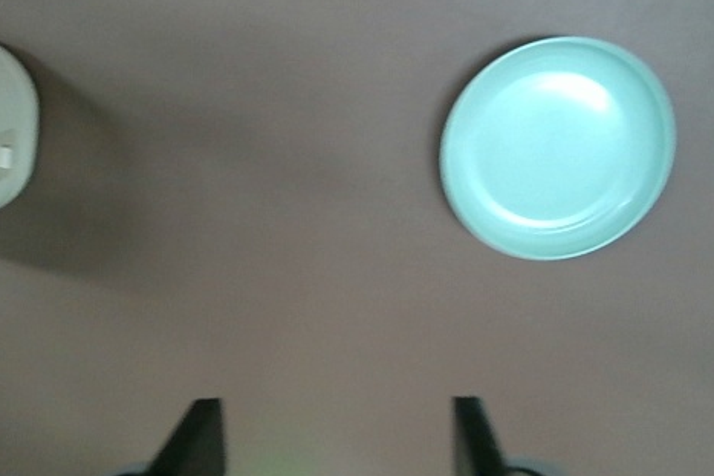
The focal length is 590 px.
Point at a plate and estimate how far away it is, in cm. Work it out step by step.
Pixel: (558, 141)
Endpoints: (441, 148), (673, 148)
Apparent size = 673 − 441 = 232 px
True size ≈ 20.3 cm
Distance from the camera = focal length × true size ÷ apparent size = 590 × 20.3 ÷ 232 = 51.6 cm
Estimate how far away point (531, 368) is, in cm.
61.0
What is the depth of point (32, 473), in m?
0.667
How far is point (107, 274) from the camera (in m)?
0.579
